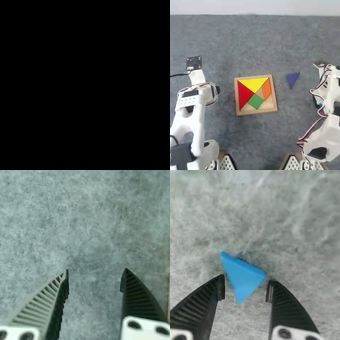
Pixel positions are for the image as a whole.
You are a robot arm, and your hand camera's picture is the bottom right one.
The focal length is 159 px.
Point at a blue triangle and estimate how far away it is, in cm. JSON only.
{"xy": [243, 276], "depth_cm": 11.1}
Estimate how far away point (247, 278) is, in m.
0.111
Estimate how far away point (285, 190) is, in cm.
8.4
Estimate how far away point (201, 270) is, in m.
0.121
